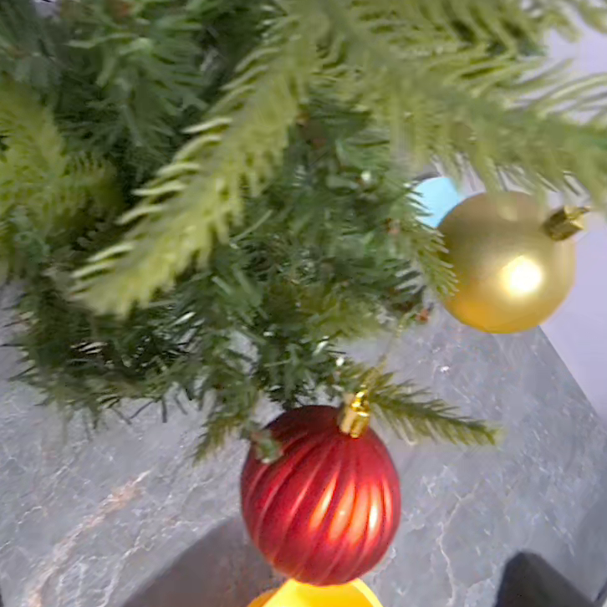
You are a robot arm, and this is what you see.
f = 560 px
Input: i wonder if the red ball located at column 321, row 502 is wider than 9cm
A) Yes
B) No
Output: B
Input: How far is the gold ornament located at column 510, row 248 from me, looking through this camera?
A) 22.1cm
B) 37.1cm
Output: A
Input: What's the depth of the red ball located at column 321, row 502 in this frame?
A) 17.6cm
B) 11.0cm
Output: A
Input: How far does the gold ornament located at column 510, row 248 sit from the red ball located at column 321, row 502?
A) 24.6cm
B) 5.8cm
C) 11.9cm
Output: C
